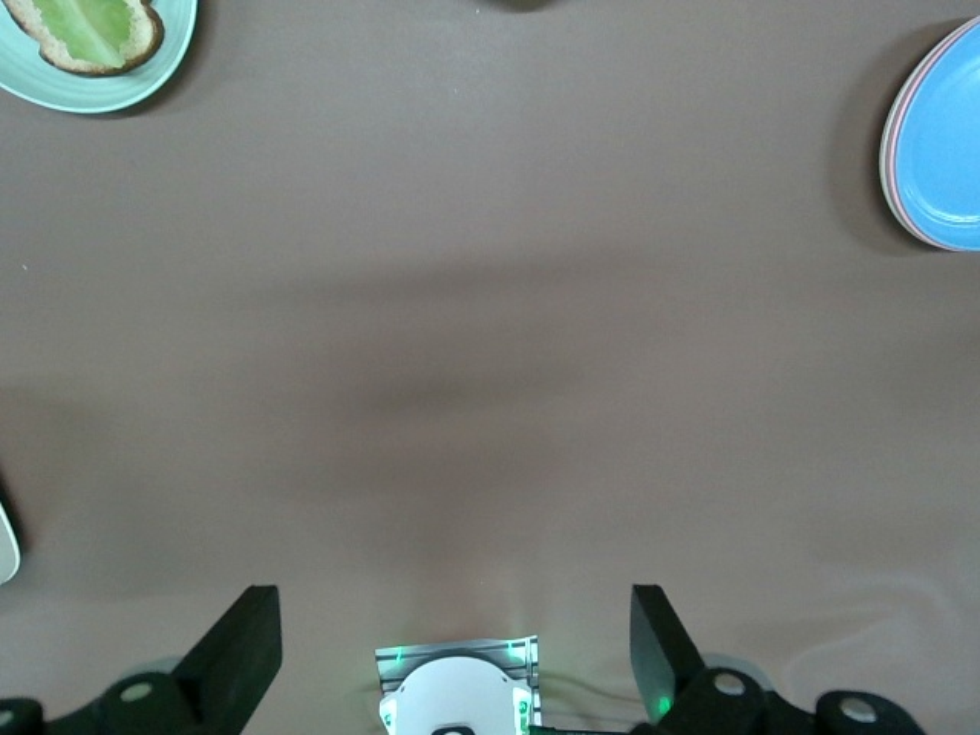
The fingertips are 41.2 cm off the table.
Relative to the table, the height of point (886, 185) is 1.7 cm.
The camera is 54.3 cm above the table.
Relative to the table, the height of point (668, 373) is 0.0 cm.
